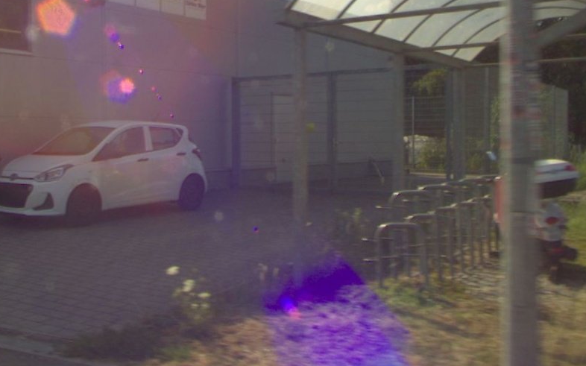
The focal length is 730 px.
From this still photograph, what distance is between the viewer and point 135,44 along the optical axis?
14.0m

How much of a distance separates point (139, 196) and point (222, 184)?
206 inches

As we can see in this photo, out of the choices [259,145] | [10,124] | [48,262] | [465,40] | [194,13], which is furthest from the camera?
[259,145]

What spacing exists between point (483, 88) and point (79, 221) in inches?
334

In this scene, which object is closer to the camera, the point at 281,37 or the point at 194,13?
the point at 194,13

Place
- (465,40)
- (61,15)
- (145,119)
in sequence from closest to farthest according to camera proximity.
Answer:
(465,40) → (61,15) → (145,119)

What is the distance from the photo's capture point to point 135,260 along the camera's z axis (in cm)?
800

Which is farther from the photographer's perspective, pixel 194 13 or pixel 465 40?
pixel 194 13

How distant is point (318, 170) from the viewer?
20.0 metres

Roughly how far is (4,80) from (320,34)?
6584 mm

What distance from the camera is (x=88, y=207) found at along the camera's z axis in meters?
10.4

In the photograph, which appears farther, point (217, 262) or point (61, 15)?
point (61, 15)

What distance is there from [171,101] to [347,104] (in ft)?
24.8

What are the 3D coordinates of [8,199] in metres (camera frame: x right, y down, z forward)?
(-4.15, 0.24, 10.26)

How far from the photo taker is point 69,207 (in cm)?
1016

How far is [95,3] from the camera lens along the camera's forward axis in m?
13.0

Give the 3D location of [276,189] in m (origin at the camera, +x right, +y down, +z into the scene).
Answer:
(-0.40, 0.14, 16.02)

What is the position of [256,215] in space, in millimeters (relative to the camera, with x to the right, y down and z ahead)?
(-608, 502, 11735)

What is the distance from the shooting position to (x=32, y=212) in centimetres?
1002

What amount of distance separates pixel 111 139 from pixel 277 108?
797cm

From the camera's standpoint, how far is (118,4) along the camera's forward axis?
44.5ft

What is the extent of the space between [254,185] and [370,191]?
2688 mm

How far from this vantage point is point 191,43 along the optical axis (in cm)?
1541
